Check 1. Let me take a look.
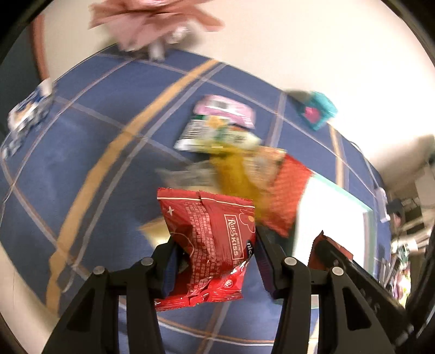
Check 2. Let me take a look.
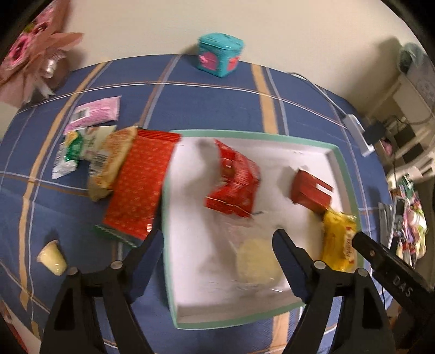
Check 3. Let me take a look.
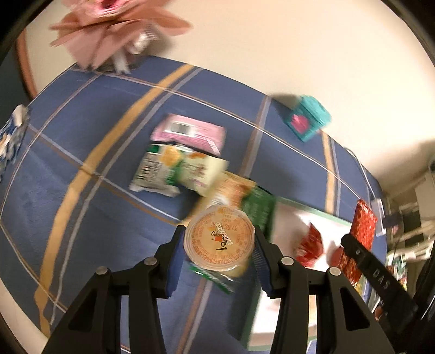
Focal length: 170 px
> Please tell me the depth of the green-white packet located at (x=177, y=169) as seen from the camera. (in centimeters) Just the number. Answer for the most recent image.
20.5
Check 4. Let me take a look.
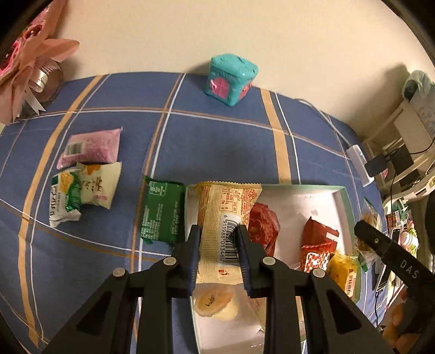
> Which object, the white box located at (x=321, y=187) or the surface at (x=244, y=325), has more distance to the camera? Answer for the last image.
white box located at (x=321, y=187)
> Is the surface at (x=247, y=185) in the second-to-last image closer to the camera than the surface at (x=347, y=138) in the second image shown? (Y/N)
Y
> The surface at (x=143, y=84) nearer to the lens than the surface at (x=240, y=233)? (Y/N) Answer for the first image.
N
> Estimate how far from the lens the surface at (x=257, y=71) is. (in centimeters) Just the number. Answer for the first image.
40.7
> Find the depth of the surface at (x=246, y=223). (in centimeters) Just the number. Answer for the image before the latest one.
10.5
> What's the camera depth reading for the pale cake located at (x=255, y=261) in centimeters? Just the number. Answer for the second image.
14.7
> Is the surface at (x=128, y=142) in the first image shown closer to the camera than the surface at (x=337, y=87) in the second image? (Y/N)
Y
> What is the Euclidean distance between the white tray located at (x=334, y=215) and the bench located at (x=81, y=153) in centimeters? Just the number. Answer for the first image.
47.5
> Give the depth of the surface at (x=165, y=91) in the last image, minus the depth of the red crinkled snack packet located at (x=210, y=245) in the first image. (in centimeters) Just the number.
20.2
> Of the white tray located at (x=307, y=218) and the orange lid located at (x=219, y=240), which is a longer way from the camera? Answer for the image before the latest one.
white tray
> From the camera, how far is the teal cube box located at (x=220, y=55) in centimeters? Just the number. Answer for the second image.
25.1
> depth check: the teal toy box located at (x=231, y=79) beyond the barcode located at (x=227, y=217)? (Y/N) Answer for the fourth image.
Y
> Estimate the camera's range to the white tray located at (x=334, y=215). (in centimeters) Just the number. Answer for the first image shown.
27.8
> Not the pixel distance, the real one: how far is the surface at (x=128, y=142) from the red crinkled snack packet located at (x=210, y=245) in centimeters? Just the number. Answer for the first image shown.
21.9
